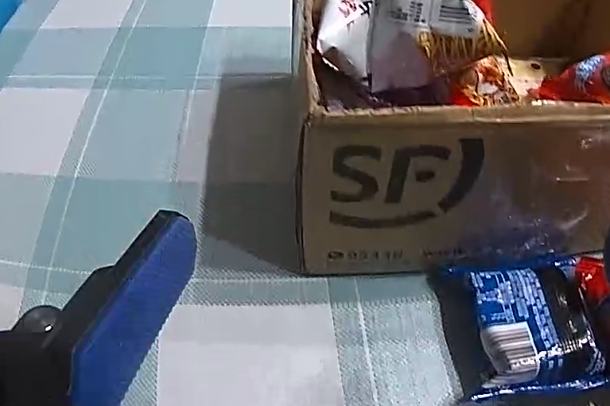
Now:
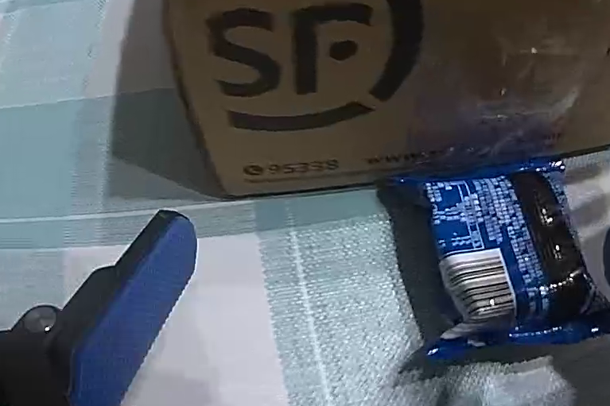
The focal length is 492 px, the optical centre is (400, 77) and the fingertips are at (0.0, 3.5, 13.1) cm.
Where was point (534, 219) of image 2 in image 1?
[553, 301]
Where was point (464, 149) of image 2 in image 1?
[499, 247]
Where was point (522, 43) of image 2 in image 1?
[550, 174]
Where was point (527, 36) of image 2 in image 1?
[554, 169]
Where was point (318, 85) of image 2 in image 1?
[402, 198]
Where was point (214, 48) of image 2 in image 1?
[334, 169]
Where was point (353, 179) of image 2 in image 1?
[410, 267]
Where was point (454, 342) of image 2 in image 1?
[490, 391]
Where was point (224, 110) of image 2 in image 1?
[328, 211]
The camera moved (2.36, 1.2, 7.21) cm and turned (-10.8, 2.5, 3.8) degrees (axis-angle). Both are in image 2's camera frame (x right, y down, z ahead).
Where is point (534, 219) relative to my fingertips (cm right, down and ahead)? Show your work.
Match in image 1: (553, 301)
Lens distortion: too large to triangulate
Estimated depth ≈ 22.1 cm
Right of the camera ≈ 6.4 cm
Down from the camera ≈ 6.8 cm
Offset = (right, down, depth) - fingertips = (6.4, 6.8, 22.1) - (0.0, 3.5, 13.1) = (6.4, 3.3, 9.0) cm
Would closing now pinch that exact spot? no
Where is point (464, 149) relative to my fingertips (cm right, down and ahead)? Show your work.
Match in image 1: (499, 247)
Lens distortion: too large to triangulate
Estimated depth ≈ 24.9 cm
Right of the camera = (x - centre x) × depth / focal length = (464 - 400) × 24.9 / 492 = 3.2 cm
Down from the camera = (y - centre y) × depth / focal length = (149 - 77) × 24.9 / 492 = 3.6 cm
Offset = (right, down, depth) - fingertips = (3.2, 3.6, 24.9) - (0.0, 3.5, 13.1) = (3.2, 0.1, 11.8) cm
Would closing now pinch that exact spot? no
